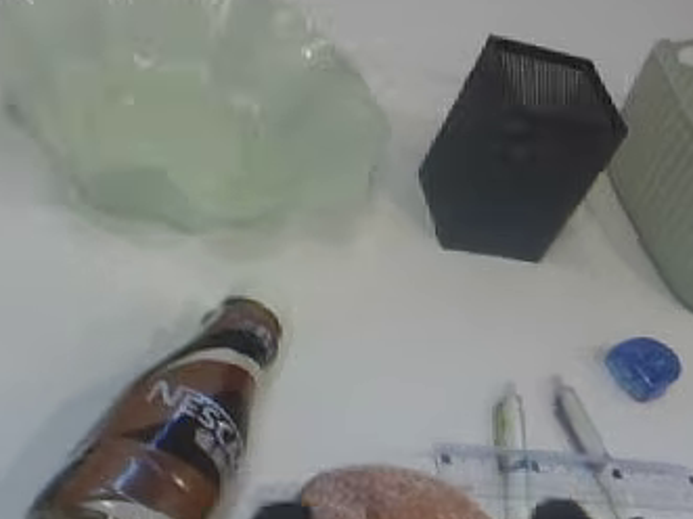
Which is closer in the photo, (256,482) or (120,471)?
(120,471)

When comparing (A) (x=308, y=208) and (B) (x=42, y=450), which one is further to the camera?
(A) (x=308, y=208)

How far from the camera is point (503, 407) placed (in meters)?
0.539

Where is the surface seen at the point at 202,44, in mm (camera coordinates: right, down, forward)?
(-88, -131, 645)

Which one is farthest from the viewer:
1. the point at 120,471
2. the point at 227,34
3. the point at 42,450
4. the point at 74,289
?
the point at 227,34

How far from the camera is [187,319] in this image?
51.1 cm

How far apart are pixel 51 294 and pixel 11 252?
0.099ft

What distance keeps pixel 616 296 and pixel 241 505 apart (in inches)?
12.45

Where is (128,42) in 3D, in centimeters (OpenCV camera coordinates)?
(-12.7, -12.7, 62.3)

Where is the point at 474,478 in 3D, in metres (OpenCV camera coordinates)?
(0.061, 0.105, 0.489)

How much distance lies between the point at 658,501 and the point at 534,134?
210mm

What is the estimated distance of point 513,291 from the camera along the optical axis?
0.621 m

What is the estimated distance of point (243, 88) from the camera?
643 millimetres

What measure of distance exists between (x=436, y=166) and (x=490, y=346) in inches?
5.15

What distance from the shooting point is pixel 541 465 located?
20.63 inches

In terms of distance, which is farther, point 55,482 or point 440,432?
point 440,432

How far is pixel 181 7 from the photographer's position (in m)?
0.639

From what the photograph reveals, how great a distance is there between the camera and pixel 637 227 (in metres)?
0.713

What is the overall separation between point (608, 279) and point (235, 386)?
327mm

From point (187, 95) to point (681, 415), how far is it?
0.351m

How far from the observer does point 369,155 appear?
57.8 centimetres

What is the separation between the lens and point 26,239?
0.511 m

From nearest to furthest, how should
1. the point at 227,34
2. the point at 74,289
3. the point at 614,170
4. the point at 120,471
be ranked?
1. the point at 120,471
2. the point at 74,289
3. the point at 227,34
4. the point at 614,170
